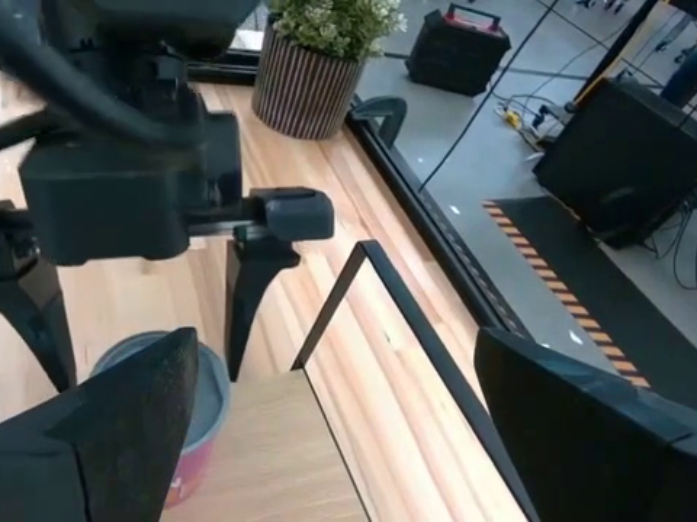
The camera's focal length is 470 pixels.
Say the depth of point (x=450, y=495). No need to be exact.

roughly 0.37 meters

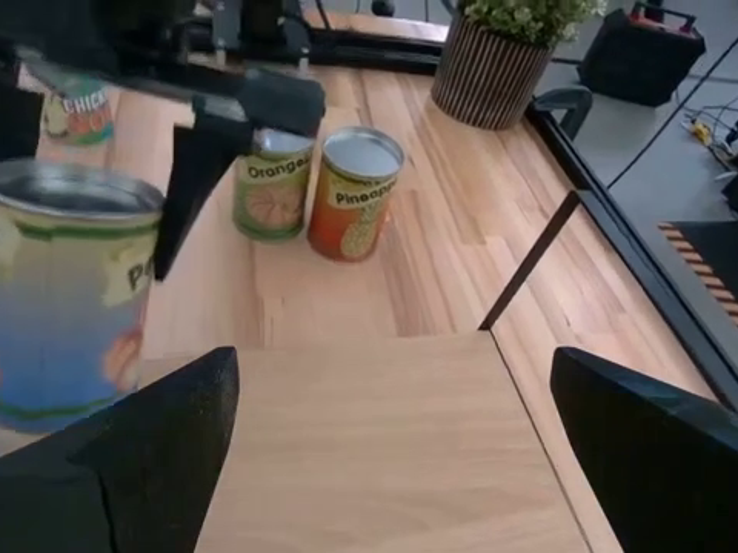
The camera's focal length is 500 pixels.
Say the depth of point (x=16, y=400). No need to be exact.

roughly 0.19 meters

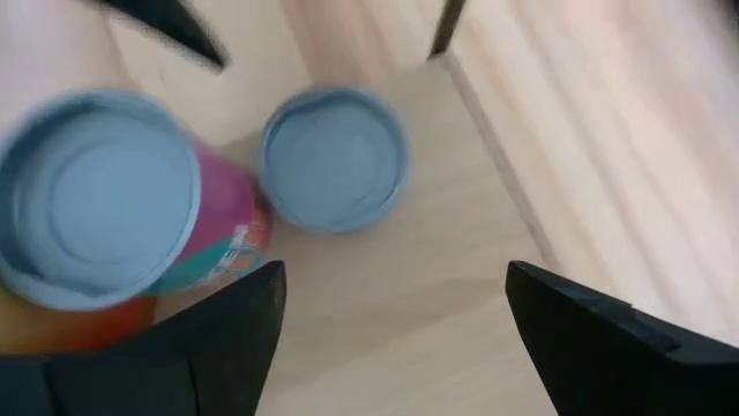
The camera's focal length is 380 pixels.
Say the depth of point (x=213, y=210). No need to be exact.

roughly 0.13 meters

